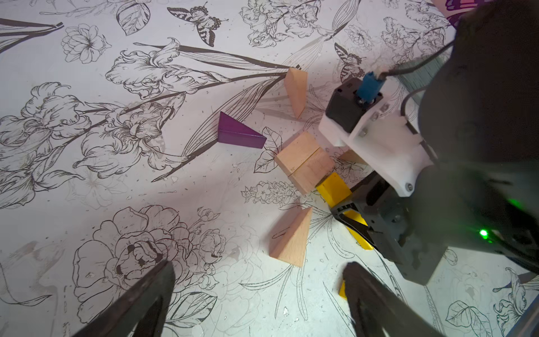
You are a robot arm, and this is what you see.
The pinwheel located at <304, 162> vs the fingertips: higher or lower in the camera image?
higher

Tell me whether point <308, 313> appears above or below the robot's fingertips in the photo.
below

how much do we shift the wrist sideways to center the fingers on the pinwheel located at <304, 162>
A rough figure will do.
6cm right

